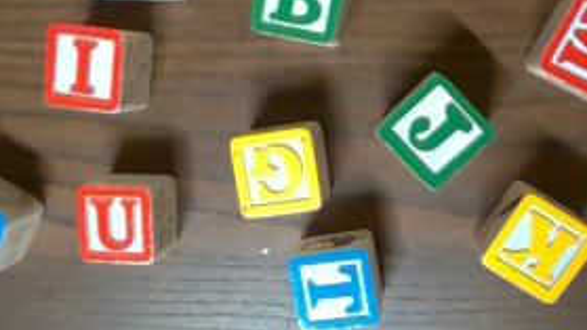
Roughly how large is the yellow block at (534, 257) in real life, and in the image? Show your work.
Actual size ≈ 3.1 cm
Opposite edges: (516, 285), (566, 212)
Size in the image = √((566 - 516)² + (285 - 212)²) = 88 px
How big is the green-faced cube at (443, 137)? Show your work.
Actual size ≈ 3.1 cm
Opposite edges: (405, 99), (468, 163)
Size in the image = √((468 - 405)² + (163 - 99)²) = 90 px
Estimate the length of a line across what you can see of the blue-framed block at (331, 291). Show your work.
Actual size ≈ 3.1 cm
Opposite edges: (294, 296), (377, 286)
Size in the image = √((377 - 294)² + (296 - 286)²) = 84 px
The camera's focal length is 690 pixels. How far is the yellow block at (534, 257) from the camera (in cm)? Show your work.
Distance = focal length × actual size / size in the image = 690 × 3.1 / 88 = 24.3 cm
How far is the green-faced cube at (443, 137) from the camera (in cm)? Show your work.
Distance = focal length × actual size / size in the image = 690 × 3.1 / 90 = 23.8 cm
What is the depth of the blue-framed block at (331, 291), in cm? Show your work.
Distance = focal length × actual size / size in the image = 690 × 3.1 / 84 = 25.5 cm
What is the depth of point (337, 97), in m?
0.269
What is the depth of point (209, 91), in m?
0.277
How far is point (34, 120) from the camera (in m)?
0.292
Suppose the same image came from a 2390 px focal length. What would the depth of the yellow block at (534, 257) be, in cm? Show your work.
Distance = focal length × actual size / size in the image = 2390 × 3.1 / 88 = 84.2 cm
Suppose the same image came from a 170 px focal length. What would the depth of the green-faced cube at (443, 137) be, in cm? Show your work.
Distance = focal length × actual size / size in the image = 170 × 3.1 / 90 = 5.9 cm
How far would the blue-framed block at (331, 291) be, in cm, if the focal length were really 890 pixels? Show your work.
Distance = focal length × actual size / size in the image = 890 × 3.1 / 84 = 32.8 cm
